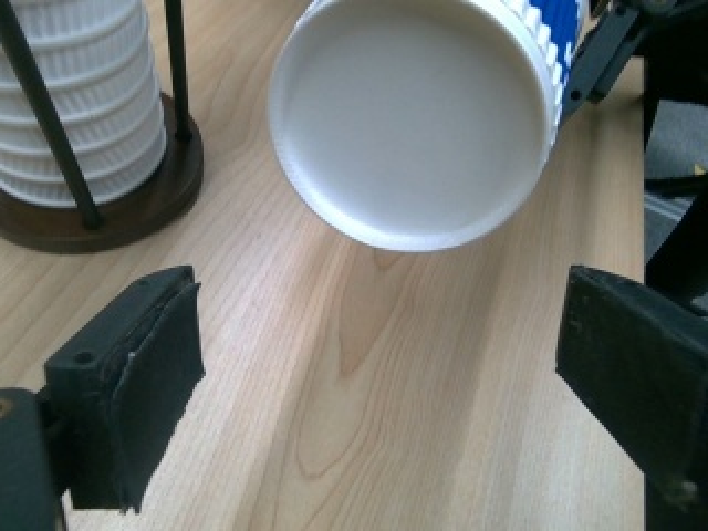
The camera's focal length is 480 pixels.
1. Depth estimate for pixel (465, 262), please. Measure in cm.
Around 24.0 cm
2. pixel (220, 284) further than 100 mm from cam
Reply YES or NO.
YES
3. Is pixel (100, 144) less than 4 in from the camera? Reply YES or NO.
NO
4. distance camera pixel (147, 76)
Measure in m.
Around 0.182 m
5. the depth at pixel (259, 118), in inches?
Around 10.5 in
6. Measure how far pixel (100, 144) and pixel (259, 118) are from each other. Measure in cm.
Around 10.7 cm
